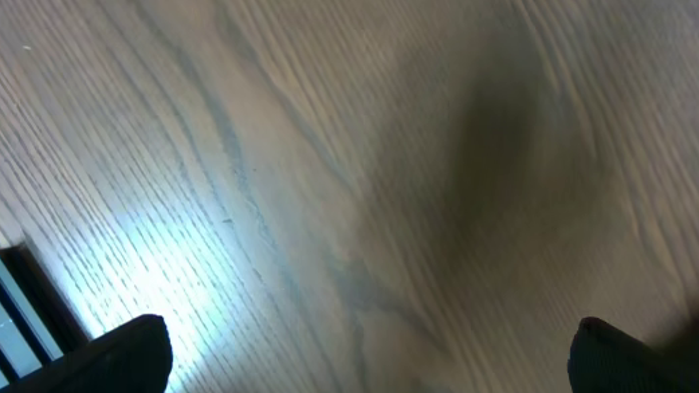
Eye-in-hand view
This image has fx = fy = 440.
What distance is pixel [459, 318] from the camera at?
~32 centimeters
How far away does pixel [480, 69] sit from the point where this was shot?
~33 centimeters
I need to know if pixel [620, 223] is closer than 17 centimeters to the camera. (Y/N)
N
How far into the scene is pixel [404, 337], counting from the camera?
~32 centimeters
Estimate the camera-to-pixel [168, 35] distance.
~30 centimeters
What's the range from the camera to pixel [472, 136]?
~33 centimeters
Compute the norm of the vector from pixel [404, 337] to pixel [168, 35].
~27 centimeters
